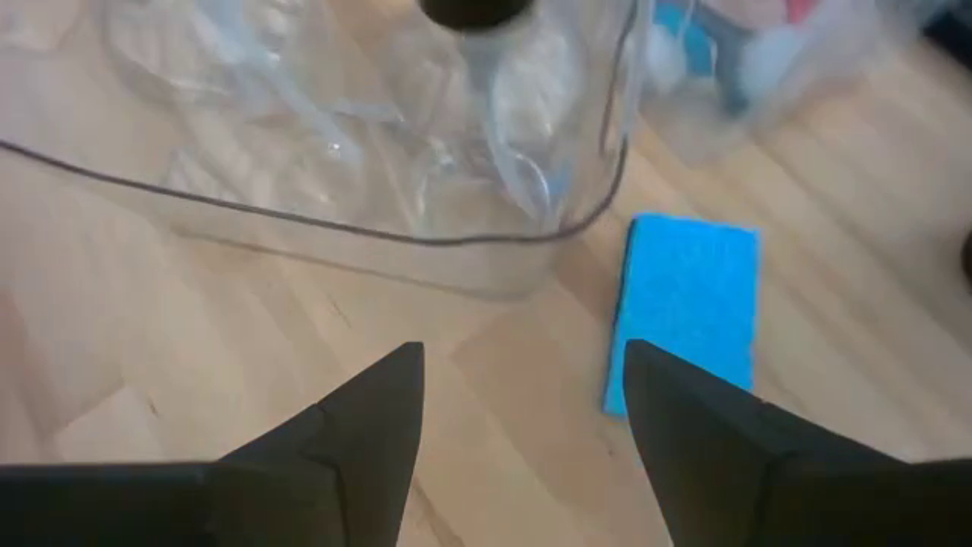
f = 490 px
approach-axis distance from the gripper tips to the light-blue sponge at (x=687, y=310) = 12.2 centimetres
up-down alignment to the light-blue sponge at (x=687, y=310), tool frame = Down by 4.4 centimetres
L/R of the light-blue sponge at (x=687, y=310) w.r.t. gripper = Right
